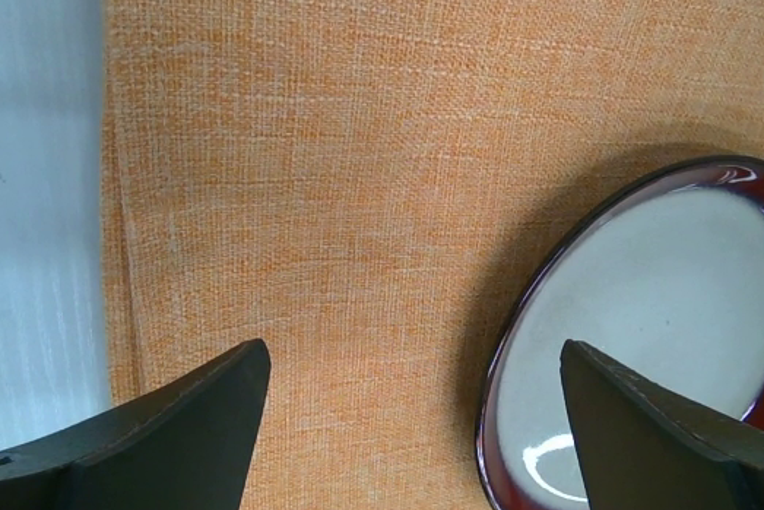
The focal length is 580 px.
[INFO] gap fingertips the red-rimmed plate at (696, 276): 175 millimetres.
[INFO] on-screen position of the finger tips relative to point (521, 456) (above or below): Above.
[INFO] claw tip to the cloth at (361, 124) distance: 77 millimetres.
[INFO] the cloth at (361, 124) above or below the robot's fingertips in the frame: Above.
